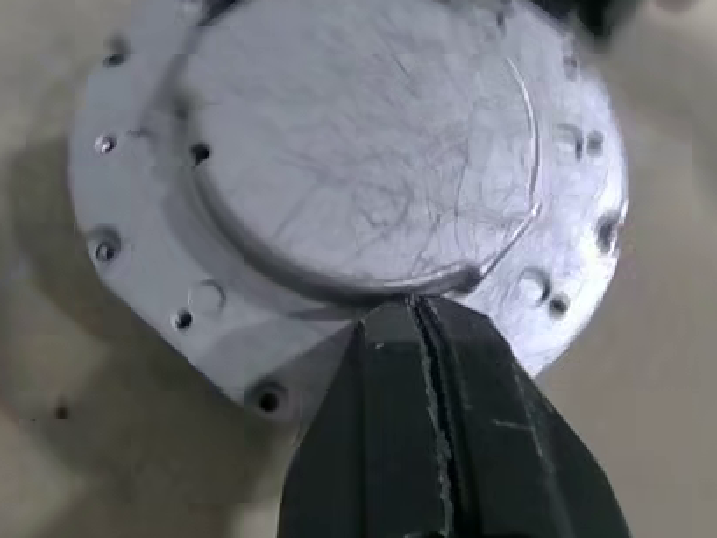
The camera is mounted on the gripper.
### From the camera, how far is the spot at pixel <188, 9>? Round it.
12 cm

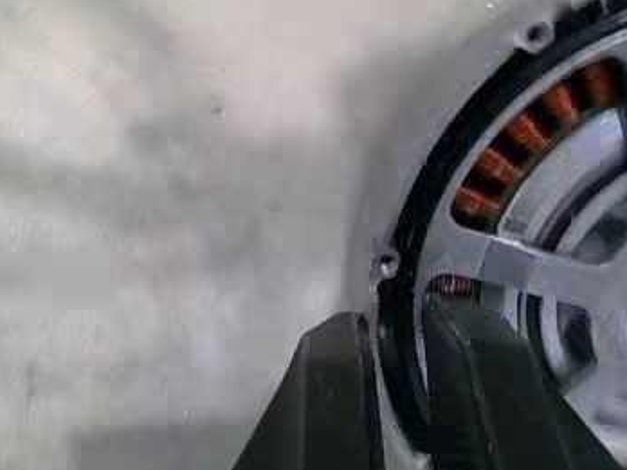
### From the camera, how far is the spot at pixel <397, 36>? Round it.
12 cm

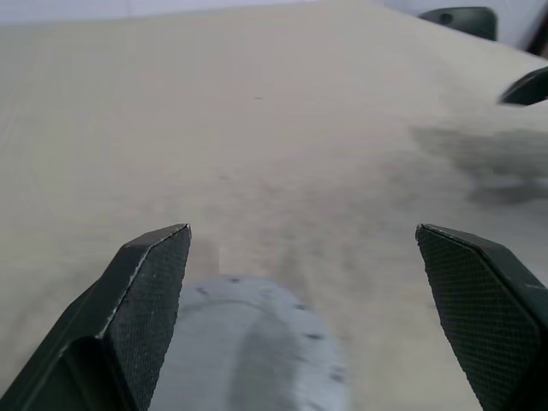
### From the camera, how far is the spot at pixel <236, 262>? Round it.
20 cm

